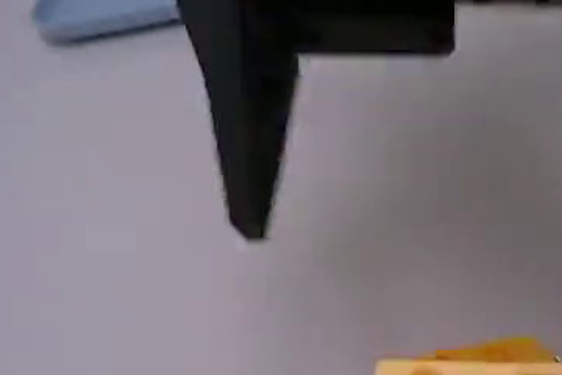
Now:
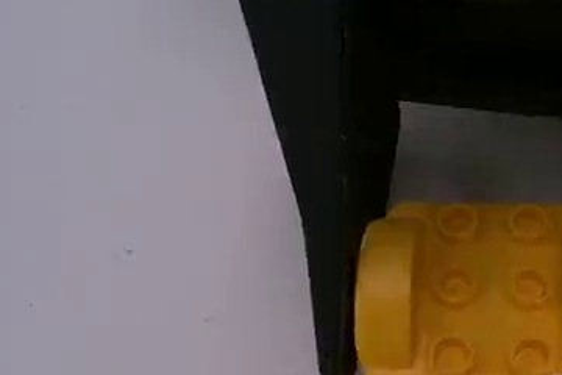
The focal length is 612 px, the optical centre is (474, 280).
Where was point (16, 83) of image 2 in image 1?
[66, 351]
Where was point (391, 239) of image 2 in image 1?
moved
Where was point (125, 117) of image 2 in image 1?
[155, 356]
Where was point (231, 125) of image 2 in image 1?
[235, 342]
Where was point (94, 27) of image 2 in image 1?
[113, 293]
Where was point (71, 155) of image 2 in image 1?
out of view
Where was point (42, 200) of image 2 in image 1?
out of view
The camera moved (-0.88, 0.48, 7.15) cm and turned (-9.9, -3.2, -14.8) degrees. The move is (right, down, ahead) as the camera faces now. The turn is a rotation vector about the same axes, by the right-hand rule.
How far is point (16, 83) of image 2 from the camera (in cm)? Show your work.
Match in image 1: (66, 351)
Lens distortion: too large to triangulate
Depth by eye ≈ 19.4 cm
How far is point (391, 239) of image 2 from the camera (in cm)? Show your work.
Match in image 1: it moved, so can't triangulate
Depth by eye ≈ 12.3 cm
